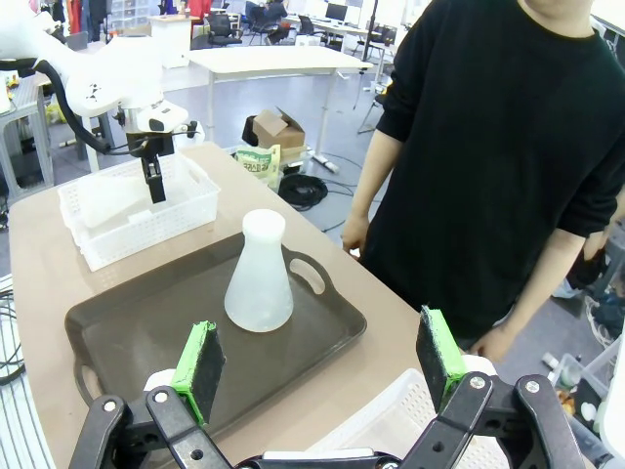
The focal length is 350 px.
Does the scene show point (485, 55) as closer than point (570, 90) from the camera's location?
No

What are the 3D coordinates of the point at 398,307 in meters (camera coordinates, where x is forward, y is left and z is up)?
(0.584, -0.146, -0.109)

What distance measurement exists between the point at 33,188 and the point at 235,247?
2.095 meters

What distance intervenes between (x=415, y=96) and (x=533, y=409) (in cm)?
59.2

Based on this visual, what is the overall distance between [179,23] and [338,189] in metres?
4.066

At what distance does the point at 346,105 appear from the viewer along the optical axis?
4.075 m

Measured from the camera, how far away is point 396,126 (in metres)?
0.638

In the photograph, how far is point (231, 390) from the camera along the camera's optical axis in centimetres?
43.0

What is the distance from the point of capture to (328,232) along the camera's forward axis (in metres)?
2.181

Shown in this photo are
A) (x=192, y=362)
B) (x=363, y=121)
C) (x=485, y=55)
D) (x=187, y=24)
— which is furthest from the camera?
(x=187, y=24)

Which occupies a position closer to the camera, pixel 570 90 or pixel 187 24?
pixel 570 90

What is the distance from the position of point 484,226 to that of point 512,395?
0.478 m

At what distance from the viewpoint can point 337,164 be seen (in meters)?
2.881

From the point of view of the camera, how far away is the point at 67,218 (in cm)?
51.7

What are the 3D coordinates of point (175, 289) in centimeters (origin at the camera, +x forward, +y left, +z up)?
(53.9, 22.4, -7.5)

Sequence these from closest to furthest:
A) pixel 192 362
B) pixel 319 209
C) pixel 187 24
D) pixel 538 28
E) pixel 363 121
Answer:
1. pixel 192 362
2. pixel 538 28
3. pixel 319 209
4. pixel 363 121
5. pixel 187 24

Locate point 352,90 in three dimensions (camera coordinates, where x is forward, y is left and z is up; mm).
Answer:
(4648, -543, 2151)

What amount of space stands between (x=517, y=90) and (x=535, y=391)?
17.76 inches

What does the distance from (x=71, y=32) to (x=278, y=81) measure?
9.479 ft

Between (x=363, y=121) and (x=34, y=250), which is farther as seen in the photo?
(x=363, y=121)

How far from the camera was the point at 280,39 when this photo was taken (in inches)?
231.60

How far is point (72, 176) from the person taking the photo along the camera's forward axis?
7.275ft

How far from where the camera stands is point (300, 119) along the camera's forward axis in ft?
11.708
